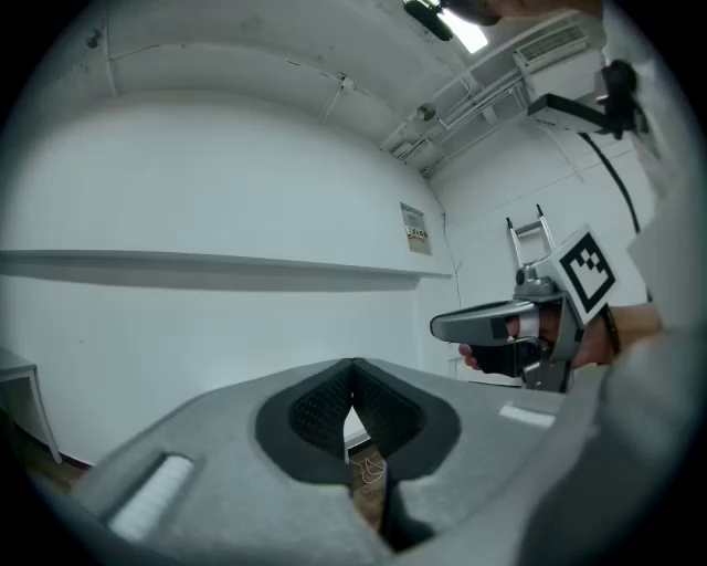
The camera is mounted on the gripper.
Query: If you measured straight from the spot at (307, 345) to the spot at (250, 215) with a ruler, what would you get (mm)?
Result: 846 millimetres
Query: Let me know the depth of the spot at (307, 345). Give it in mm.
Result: 997 millimetres
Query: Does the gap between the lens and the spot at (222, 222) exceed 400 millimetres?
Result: Yes
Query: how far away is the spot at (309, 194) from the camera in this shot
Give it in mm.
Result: 1028 millimetres
